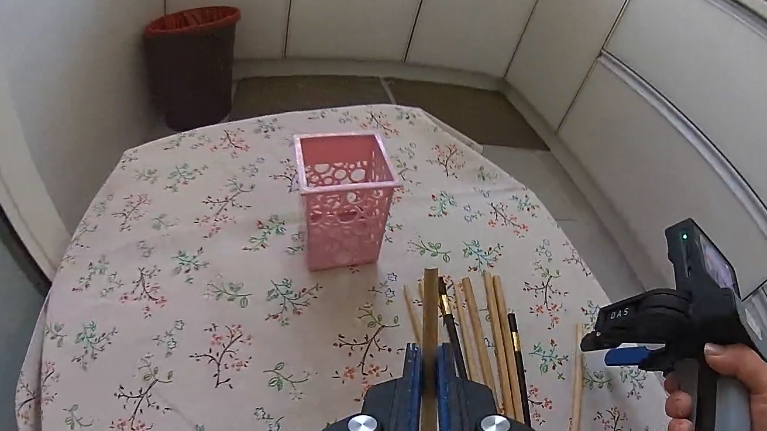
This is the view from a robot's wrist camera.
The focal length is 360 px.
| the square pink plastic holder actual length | 0.119 metres |
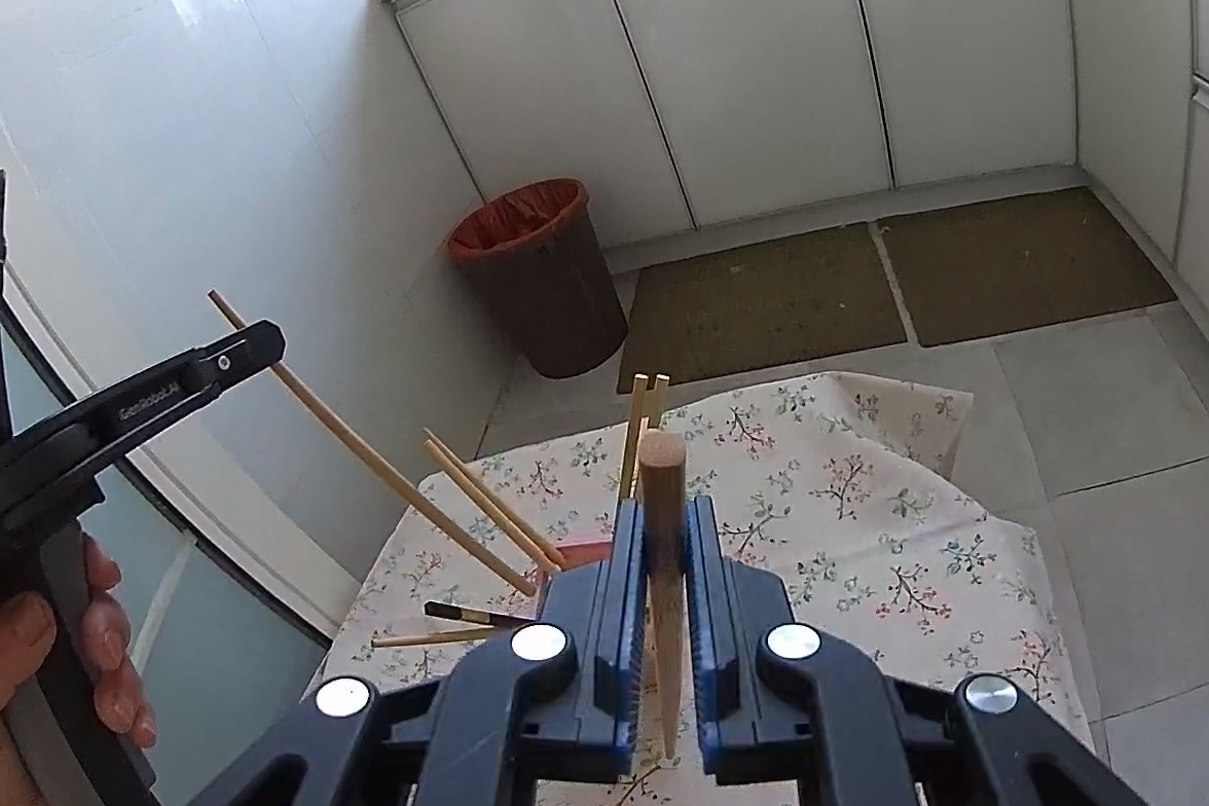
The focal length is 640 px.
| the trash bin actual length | 0.373 metres |
